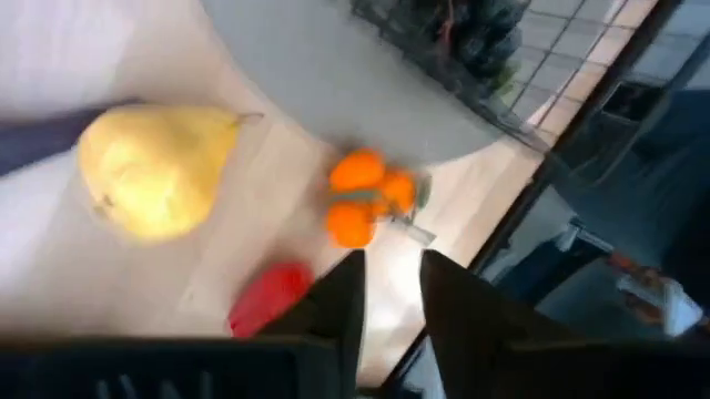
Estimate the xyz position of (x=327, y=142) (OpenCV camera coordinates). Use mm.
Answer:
(-24, -48, 287)

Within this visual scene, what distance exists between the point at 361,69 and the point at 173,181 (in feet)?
0.512

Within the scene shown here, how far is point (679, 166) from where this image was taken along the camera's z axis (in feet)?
1.932

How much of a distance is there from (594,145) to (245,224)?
369 mm

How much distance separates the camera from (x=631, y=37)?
382 millimetres

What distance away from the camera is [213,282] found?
299 millimetres

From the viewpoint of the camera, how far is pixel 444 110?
32.1 centimetres

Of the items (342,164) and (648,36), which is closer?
(342,164)

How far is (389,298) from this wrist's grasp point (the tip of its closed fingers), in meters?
0.312

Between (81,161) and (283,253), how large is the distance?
16.8 centimetres

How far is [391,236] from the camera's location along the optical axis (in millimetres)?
365

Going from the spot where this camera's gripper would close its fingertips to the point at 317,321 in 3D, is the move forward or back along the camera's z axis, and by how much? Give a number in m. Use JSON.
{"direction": "back", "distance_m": 0.048}

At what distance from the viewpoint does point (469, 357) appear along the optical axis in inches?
2.57

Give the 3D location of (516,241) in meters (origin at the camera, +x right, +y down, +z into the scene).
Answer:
(0.196, 0.048, 0.444)

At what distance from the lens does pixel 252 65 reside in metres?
0.238

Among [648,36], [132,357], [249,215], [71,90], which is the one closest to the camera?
[132,357]

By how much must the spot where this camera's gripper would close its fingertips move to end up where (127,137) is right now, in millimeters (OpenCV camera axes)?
(-130, -53, 75)

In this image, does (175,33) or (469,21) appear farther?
(469,21)

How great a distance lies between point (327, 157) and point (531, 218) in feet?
0.928

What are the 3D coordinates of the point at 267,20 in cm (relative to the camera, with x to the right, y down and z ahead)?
(-5.8, -11.8, 23.0)

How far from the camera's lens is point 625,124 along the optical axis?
14.38 inches

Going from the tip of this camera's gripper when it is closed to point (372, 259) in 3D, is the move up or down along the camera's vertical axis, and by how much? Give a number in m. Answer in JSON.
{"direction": "down", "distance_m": 0.039}

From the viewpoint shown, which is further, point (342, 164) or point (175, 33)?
point (342, 164)

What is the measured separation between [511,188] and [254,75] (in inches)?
12.13

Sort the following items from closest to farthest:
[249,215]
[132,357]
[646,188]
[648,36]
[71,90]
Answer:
1. [132,357]
2. [71,90]
3. [249,215]
4. [648,36]
5. [646,188]

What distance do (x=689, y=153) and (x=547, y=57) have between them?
44.7 centimetres

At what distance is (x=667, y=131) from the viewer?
2.068 feet
